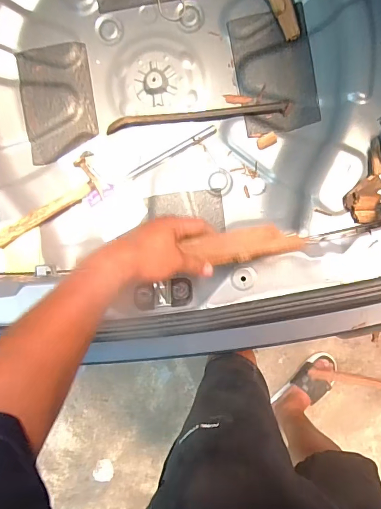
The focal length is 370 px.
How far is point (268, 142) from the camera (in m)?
0.749
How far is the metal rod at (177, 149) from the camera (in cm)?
78.1
